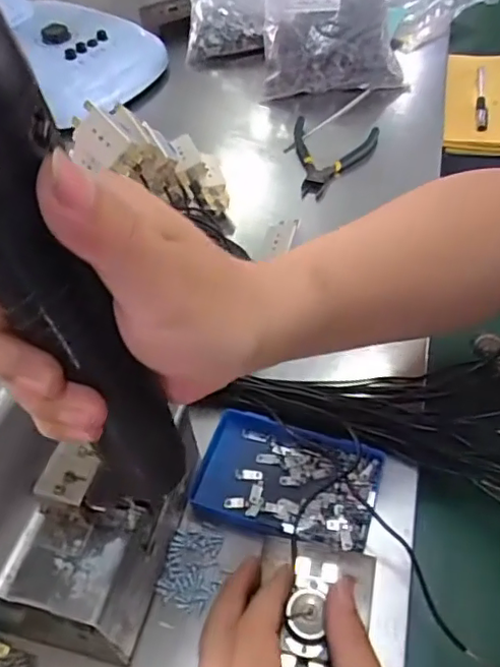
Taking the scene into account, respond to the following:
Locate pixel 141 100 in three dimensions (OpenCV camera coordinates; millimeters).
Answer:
(-149, -322, 800)

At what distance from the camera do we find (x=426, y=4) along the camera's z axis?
815mm

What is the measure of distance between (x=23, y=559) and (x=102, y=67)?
572mm

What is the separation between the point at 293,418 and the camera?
1.330 feet

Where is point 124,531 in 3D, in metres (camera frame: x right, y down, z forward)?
(-0.062, 0.098, 0.300)

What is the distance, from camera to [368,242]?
1.007 ft

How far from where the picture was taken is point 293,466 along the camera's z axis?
397 millimetres

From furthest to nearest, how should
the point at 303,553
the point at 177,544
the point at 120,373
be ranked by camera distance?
1. the point at 177,544
2. the point at 303,553
3. the point at 120,373

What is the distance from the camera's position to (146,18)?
2.657 feet

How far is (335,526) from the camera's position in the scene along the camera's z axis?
0.366 meters

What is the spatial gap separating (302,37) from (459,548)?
0.574 metres

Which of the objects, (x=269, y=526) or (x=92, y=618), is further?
(x=269, y=526)

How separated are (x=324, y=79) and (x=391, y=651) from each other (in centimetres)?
59.8

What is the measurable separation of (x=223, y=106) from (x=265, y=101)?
11.3cm

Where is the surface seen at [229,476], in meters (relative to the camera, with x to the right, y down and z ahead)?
(-0.014, 0.095, 0.396)

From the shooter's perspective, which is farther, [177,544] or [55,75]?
[55,75]

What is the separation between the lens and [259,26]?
0.759 metres

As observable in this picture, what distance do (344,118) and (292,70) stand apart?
84mm

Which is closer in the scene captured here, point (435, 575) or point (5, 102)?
point (5, 102)

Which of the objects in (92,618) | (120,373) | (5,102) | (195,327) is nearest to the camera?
(5,102)

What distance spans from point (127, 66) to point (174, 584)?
0.584 metres

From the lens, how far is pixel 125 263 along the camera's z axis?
0.170 metres

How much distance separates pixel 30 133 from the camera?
15.4cm
